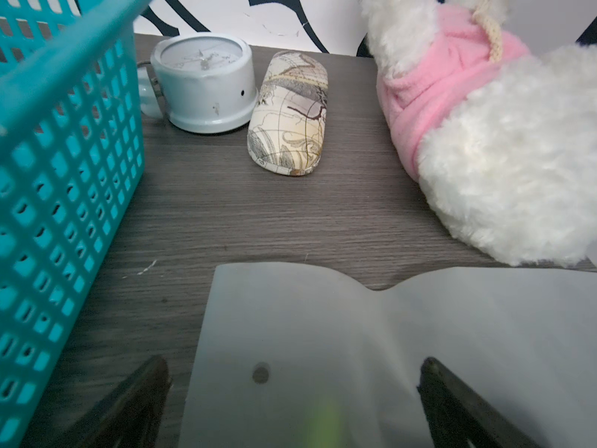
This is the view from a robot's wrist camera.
| lateral correction for the teal perforated basket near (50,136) | 97 millimeters to the left |
| range to the teal perforated basket | 96 millimeters |
| TCP vertical move in camera frame for the teal perforated basket | up |
